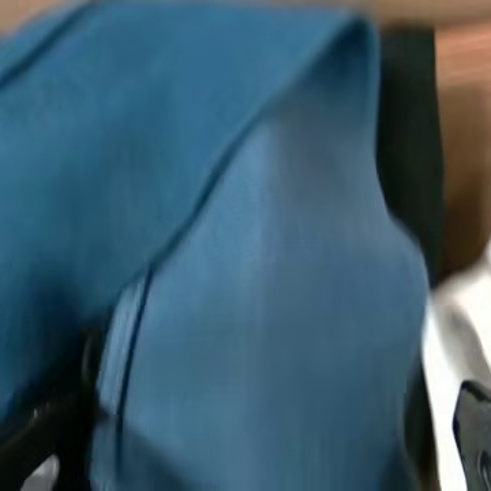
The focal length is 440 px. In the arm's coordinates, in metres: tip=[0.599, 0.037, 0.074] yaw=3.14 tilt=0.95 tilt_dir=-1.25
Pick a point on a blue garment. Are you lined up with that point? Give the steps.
Blue garment: at (119, 162)
Going straight down, the gripper lands at: (272, 403)
Gap right in the picture ~ -0.028 m
Gap up in the picture ~ 0.053 m
Picture right, in the arm's axes = (cos(yaw), sin(yaw)) = (cos(3.14), sin(3.14)) = (-1.000, 0.002)
Picture up, in the arm's axes = (-sin(yaw), cos(yaw)) = (-0.002, -1.000)
Move = gap right * picture right + gap up * picture up = -0.028 * (-1.000, 0.002) + 0.053 * (-0.002, -1.000) = (0.028, -0.053) m
New position = tip + move = (0.599, 0.037) + (0.028, -0.053) = (0.627, -0.016) m
Distance to move = sqrt(0.028**2 + (-0.053)**2) = 0.060 m
Lined up (within 0.02 m)? 0.060 >= 0.02, so no
